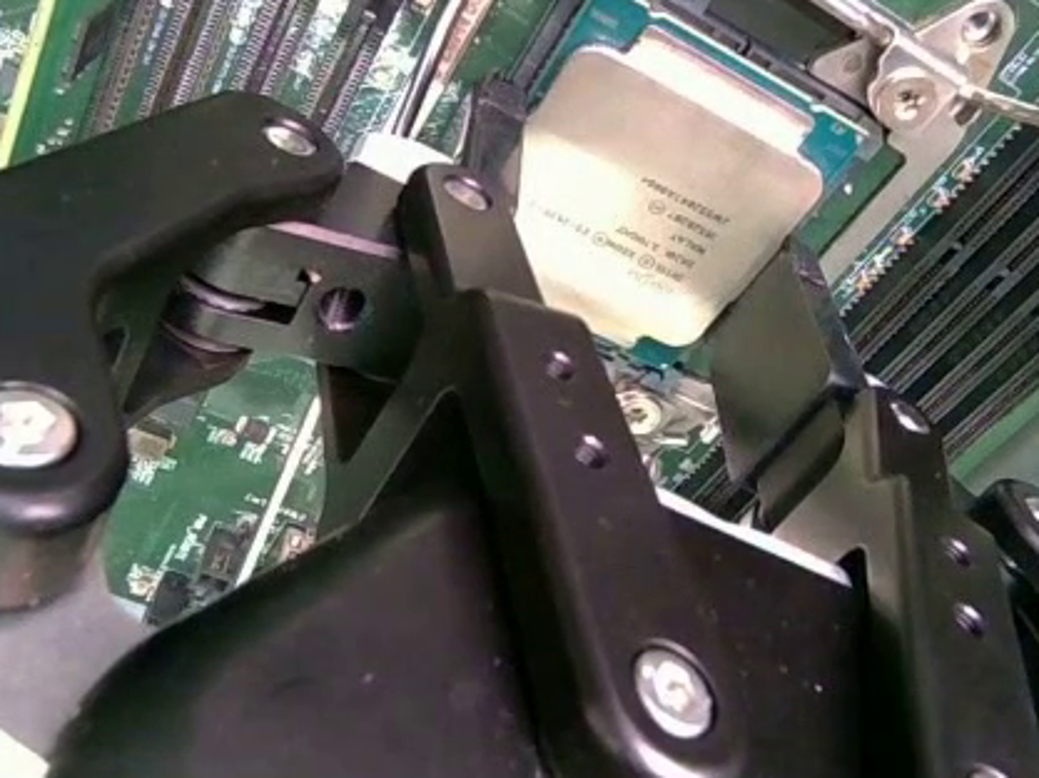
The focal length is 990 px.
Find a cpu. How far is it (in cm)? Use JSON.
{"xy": [661, 173], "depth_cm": 14.3}
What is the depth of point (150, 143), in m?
0.093
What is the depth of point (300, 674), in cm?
5.9
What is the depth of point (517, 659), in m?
0.067
